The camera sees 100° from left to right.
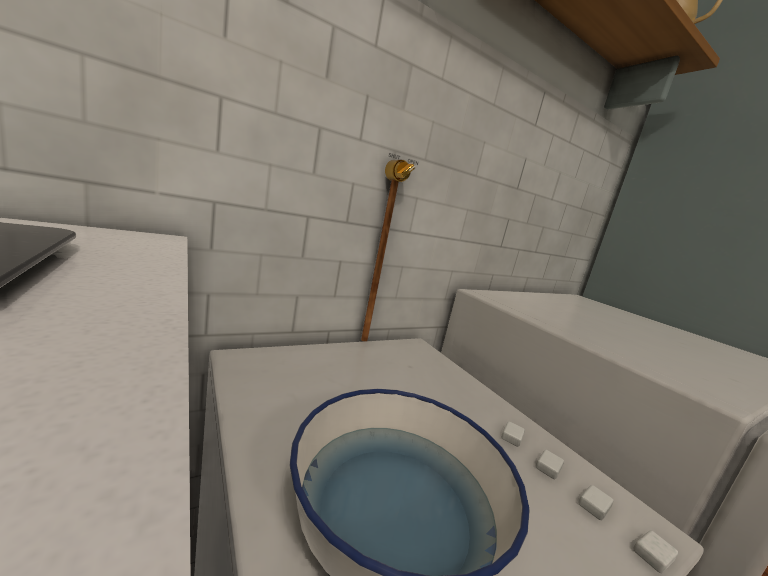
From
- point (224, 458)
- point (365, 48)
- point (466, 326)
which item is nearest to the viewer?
point (224, 458)

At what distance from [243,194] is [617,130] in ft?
3.462

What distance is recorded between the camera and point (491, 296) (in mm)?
796

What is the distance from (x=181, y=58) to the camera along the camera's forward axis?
43.6 cm

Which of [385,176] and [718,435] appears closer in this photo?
[718,435]

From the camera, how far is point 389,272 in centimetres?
71.0

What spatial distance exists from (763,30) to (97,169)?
1425mm

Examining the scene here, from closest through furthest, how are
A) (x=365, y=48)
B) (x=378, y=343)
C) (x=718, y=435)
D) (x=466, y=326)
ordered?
(x=718, y=435)
(x=365, y=48)
(x=378, y=343)
(x=466, y=326)

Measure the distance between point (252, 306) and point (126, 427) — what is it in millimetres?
477

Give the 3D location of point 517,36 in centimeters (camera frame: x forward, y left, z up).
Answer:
(69.2, -28.3, 53.4)

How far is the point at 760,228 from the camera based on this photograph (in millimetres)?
782

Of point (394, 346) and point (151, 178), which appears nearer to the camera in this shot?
point (151, 178)

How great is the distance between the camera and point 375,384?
55.3 cm

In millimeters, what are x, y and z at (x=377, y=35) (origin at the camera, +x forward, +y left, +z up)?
(548, 11, 425)

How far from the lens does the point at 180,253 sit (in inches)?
15.43

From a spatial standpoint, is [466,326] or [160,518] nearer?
[160,518]

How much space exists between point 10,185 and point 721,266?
1393mm

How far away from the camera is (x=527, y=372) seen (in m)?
0.637

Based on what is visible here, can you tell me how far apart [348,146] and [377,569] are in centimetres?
57.4

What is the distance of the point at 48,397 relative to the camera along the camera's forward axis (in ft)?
0.443

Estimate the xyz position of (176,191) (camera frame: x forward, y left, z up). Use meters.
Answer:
(0.478, 0.304, 0.141)

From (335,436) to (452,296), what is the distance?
53.6cm

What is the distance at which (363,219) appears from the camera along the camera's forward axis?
640 mm
